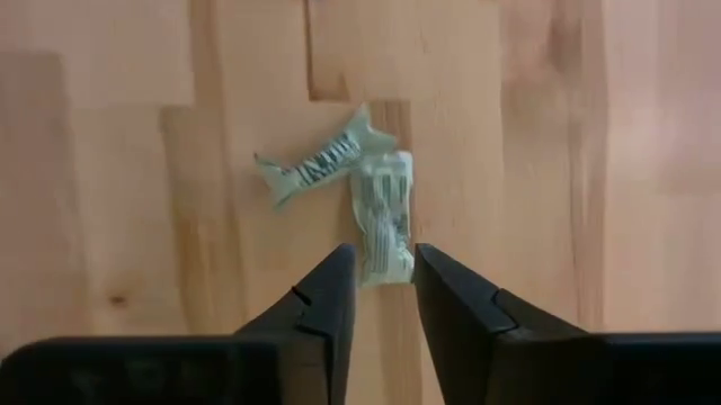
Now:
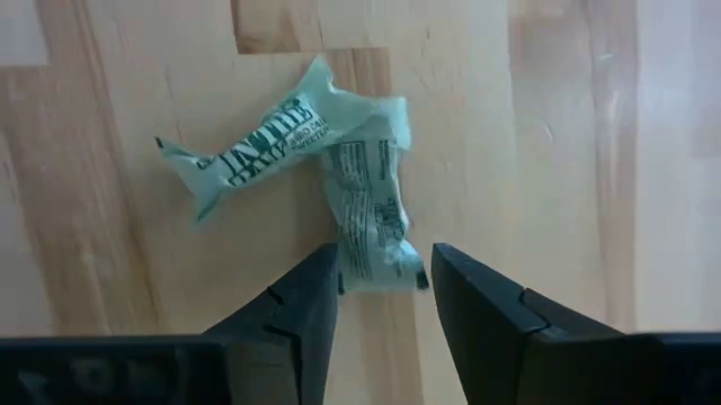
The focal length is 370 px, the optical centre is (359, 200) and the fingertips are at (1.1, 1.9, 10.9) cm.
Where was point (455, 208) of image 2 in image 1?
[454, 221]
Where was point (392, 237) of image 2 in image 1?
[402, 241]
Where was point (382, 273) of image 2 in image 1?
[394, 267]
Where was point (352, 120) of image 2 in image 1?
[381, 151]
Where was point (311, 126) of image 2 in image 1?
[354, 153]
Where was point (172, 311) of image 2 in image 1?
[251, 268]
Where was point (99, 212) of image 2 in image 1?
[212, 199]
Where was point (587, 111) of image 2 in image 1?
[564, 157]
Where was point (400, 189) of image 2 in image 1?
[409, 209]
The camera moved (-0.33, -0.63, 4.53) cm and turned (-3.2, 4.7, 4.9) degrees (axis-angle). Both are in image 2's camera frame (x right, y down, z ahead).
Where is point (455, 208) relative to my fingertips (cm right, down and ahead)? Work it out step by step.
Same point in image 1: (454, 221)
Lens distortion: small
With the camera's turn undone = (454, 221) rotated by (3.2, -4.7, -4.9) degrees = (423, 193)
Parallax in x = 423 - 455 = -32 px
Pixels from centre = 423 - 359 = 64 px
Depth = (focal length * move right - pixels from centre * move ahead) / parallax = (370 * (-0.33) - 64 * 4.53) / (-32) = (-122.1 - 289.92) / (-32) = -412.02 / (-32) = 12.9 cm
Right of the camera = (x - centre x) * depth / focal length = (455 - 359) * 12.9 / 370 = 3.3 cm
Down from the camera = (y - centre y) * depth / focal length = (208 - 200) * 12.9 / 370 = 0.3 cm
Offset = (right, down, depth) - fingertips = (3.3, 0.3, 12.9) - (1.1, 1.9, 10.9) = (2.2, -1.6, 2.0) cm
Is that point where the fingertips would close? no
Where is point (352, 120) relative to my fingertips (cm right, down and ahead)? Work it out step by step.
Same point in image 1: (381, 151)
Lens distortion: small
With the camera's turn undone = (381, 151) rotated by (3.2, -4.7, -4.9) degrees = (346, 129)
Parallax in y = 129 - 120 = 9 px, too small to triangulate
Estimated depth: about 9.9 cm
Right of the camera = (x - centre x) * depth / focal length = (352 - 359) * 9.9 / 370 = -0.2 cm
Down from the camera = (y - centre y) * depth / focal length = (120 - 200) * 9.9 / 370 = -2.1 cm
Offset = (right, down, depth) - fingertips = (-0.2, -2.1, 9.9) - (1.1, 1.9, 10.9) = (-1.3, -4.0, -1.0) cm
Is that point where the fingertips would close? no
